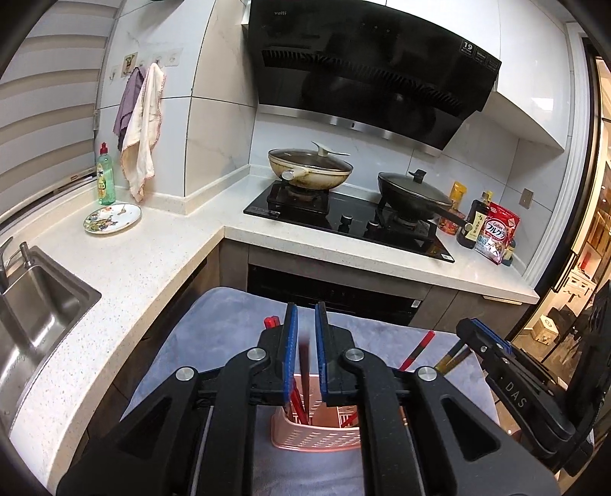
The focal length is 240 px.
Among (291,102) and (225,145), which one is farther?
(291,102)

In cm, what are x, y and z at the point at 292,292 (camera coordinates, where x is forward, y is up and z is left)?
(75.0, -14.5, 4.5)

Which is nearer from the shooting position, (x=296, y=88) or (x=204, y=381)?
(x=204, y=381)

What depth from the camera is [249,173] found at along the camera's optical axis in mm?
1143

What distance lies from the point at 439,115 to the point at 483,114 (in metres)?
0.414

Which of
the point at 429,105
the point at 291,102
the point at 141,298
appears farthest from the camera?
the point at 291,102

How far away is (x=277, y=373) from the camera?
0.071m

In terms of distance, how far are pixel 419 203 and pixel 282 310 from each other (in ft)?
1.875

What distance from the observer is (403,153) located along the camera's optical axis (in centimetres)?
101.2

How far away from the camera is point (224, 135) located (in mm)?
761

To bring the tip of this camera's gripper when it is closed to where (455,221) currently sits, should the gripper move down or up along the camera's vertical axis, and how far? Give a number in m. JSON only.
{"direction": "up", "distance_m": 0.112}

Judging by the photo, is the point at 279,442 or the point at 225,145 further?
the point at 225,145

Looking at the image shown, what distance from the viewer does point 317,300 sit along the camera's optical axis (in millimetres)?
753

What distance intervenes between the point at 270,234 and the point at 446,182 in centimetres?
97.9

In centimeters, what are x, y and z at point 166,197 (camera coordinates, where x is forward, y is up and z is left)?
(61.9, 15.6, 43.0)

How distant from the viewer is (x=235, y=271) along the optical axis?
29.00 inches

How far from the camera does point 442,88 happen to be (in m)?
0.583

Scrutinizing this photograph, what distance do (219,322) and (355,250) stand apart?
16.37 inches

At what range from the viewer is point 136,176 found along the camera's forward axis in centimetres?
57.5

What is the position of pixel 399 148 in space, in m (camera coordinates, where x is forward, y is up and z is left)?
(1.005, 0.480, -0.450)

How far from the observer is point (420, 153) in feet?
3.276

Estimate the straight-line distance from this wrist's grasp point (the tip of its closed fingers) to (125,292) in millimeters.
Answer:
409

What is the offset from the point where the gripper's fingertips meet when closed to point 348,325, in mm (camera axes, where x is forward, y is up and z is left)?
(355, -134, -93)

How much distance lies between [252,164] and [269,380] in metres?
1.195

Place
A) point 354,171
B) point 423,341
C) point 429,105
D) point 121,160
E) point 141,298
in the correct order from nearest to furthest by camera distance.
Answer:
1. point 423,341
2. point 141,298
3. point 121,160
4. point 429,105
5. point 354,171

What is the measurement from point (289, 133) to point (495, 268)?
1141 millimetres

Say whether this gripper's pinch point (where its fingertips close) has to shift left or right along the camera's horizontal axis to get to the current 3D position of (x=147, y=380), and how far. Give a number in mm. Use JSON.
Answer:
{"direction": "left", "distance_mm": 258}
